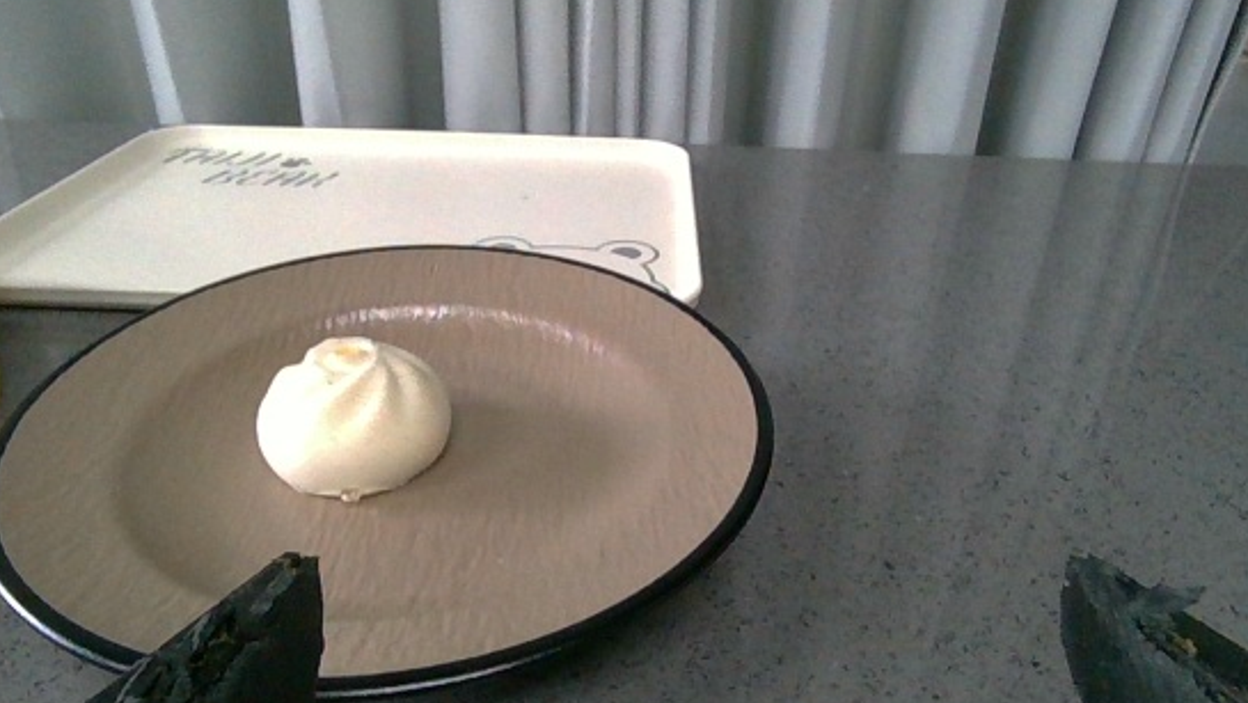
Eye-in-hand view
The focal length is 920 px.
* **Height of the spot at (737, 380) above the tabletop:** 5cm
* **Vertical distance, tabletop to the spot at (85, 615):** 5cm
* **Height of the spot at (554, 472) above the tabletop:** 2cm
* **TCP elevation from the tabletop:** 13cm
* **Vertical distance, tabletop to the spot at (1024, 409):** 0cm
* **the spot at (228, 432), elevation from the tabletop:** 3cm
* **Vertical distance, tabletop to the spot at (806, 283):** 0cm
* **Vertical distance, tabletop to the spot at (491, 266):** 5cm
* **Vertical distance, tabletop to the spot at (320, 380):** 6cm
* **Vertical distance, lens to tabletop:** 19cm
